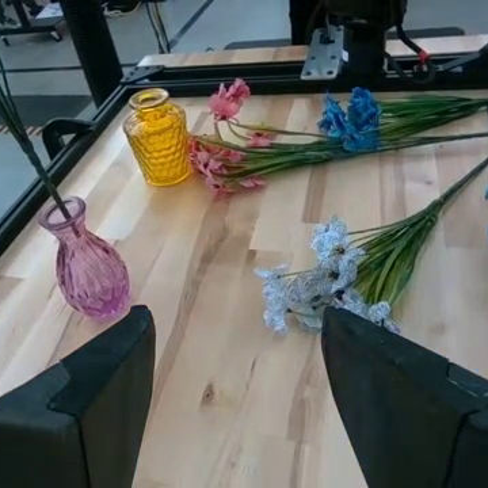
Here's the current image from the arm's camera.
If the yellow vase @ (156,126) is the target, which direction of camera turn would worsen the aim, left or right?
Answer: Right.
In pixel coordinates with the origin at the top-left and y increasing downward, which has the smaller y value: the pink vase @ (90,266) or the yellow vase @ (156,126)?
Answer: The yellow vase.
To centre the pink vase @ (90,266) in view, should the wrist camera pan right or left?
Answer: Left.
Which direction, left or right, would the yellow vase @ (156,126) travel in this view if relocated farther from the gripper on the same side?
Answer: Left.
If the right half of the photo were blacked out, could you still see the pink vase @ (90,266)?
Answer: Yes.
